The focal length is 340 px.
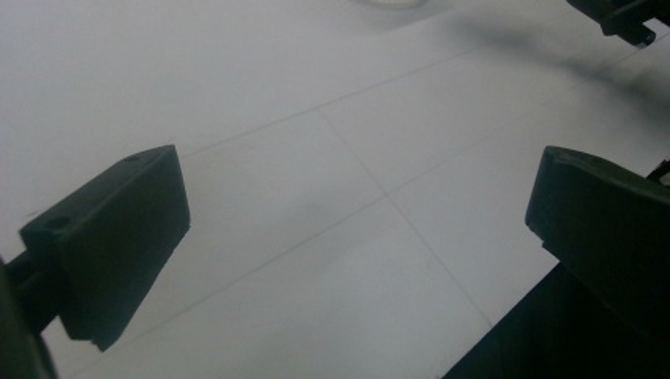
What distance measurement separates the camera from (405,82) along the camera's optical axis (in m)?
0.32

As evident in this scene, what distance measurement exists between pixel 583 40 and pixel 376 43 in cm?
28.6

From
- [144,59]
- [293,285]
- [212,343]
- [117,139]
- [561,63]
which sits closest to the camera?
[212,343]

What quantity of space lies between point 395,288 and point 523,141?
0.633 feet

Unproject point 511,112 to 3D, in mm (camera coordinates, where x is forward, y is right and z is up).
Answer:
(325, 167, 73)

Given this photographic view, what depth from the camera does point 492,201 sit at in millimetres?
265

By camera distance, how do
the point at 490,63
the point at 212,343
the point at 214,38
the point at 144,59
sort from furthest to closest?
1. the point at 490,63
2. the point at 214,38
3. the point at 144,59
4. the point at 212,343

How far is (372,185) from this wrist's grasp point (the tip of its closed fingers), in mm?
144

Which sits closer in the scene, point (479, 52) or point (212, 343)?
point (212, 343)

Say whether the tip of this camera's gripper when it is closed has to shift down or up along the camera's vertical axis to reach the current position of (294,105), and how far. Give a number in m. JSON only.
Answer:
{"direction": "up", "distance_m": 0.063}

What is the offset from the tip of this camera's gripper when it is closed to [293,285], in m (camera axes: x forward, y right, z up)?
(0.094, -0.029, -0.061)

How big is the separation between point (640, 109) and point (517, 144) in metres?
0.19

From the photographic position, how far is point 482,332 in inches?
8.28

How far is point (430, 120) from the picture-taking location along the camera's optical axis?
0.973ft

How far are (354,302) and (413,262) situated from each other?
49 millimetres

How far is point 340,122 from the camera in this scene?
0.28 metres

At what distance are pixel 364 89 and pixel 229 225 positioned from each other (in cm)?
16.8

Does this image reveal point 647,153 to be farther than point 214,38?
Yes

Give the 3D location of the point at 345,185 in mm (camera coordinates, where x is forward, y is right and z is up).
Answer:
(245, 7, 3)

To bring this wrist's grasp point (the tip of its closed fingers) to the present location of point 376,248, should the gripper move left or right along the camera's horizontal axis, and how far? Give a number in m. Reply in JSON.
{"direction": "right", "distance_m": 0.023}

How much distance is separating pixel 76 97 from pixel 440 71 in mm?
303

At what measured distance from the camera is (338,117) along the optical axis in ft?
0.91

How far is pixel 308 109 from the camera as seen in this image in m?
0.28

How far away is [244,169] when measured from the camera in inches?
9.25

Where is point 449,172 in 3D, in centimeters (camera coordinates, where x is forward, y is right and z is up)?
(27.1, 9.0, 1.3)

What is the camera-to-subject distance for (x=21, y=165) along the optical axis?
0.20 meters

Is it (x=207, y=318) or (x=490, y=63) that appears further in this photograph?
(x=490, y=63)
